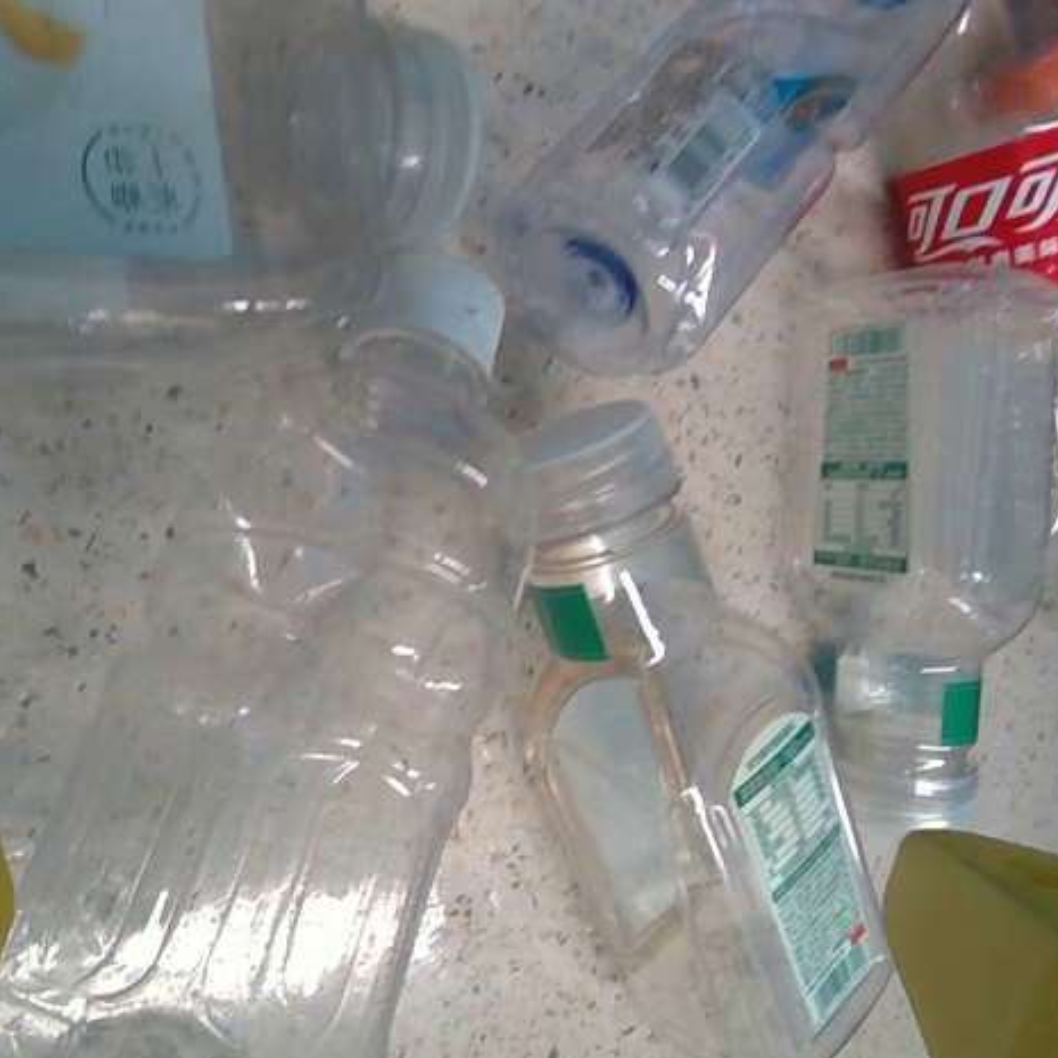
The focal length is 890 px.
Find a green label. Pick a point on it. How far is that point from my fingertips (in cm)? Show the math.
Where the fingertips would meet: at (444, 870), depth ≈ 9.3 cm
Green label: at (865, 501), depth ≈ 25.0 cm
Forward = object depth - fingertip depth = 25.0 - 9.3 = 15.7 cm
Right of the fingertips ≈ 12.2 cm
Down from the fingertips ≈ -4.6 cm
Total distance = sqrt(forward^2 + right^2 + down^2) = sqrt(15.7^2 + 12.2^2 + (-4.6)^2) = 20.4 cm
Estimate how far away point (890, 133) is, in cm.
30.0
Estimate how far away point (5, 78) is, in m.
0.114
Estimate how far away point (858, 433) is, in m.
0.250
